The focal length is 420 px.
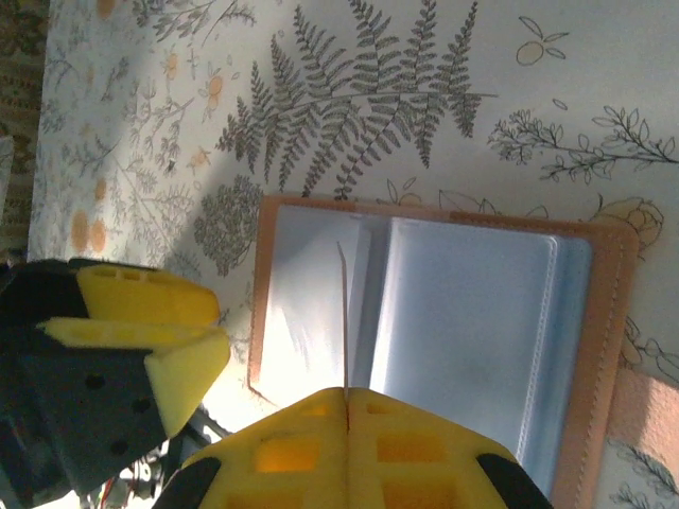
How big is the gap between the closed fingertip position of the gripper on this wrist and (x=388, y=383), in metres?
0.070

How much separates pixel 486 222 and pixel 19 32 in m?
0.586

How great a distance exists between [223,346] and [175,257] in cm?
12.7

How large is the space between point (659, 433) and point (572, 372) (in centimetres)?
2.6

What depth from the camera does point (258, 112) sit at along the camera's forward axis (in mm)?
224

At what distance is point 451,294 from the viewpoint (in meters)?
0.145

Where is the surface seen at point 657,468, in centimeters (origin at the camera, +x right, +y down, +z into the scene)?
(8.9, 6.1, 11.7)

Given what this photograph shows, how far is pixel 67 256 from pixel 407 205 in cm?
36.7

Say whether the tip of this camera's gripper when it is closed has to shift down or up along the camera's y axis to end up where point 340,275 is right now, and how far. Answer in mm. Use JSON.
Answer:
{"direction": "up", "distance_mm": 27}

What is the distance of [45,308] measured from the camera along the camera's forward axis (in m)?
0.179

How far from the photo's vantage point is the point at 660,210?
0.117 m

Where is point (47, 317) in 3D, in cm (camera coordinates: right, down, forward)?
(-13.0, 2.8, 18.0)

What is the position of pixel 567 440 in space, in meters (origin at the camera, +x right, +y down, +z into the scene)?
(0.068, 0.057, 0.124)

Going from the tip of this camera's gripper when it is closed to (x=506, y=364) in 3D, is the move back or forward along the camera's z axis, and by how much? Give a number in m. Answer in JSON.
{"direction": "forward", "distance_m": 0.040}

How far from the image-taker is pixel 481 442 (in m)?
0.066

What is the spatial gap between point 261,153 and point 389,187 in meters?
0.084

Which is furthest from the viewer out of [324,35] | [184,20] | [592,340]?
[184,20]

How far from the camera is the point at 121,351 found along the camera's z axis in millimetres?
137

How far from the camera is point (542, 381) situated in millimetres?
127

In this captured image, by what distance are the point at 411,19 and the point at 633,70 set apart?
8.5cm

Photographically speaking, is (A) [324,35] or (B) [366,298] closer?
(B) [366,298]

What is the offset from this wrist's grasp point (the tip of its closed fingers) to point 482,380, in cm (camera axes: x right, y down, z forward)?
(4.6, 0.7, 4.5)

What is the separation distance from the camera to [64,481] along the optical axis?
14.5 cm

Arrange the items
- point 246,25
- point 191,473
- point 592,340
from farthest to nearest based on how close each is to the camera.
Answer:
point 246,25 → point 592,340 → point 191,473

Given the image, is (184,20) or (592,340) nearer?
(592,340)

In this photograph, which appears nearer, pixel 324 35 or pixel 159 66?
pixel 324 35

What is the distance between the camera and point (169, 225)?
0.279m
